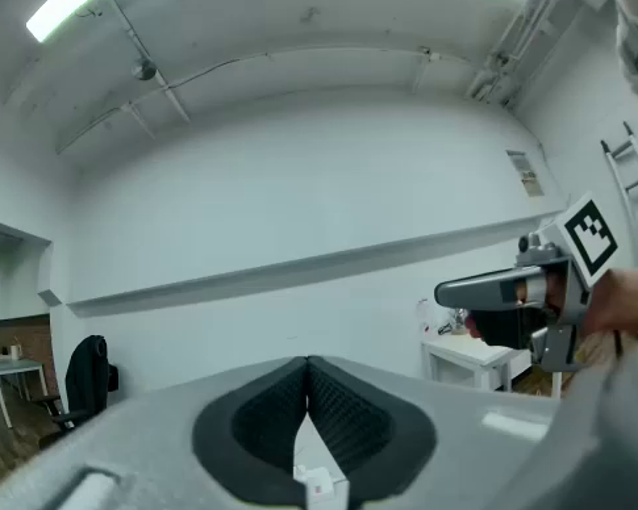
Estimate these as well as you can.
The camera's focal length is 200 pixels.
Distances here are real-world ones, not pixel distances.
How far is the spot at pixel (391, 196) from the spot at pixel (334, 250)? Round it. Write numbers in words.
Fifty-eight centimetres
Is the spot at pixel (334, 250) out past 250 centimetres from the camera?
No
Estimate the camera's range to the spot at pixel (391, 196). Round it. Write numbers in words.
One hundred thirty-seven centimetres
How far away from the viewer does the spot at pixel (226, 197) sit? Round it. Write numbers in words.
One hundred thirty-five centimetres
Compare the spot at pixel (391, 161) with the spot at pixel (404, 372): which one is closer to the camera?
The spot at pixel (404, 372)
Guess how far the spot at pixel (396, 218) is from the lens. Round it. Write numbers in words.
One hundred thirty-four centimetres
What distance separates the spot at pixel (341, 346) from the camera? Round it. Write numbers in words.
One hundred twenty-seven centimetres
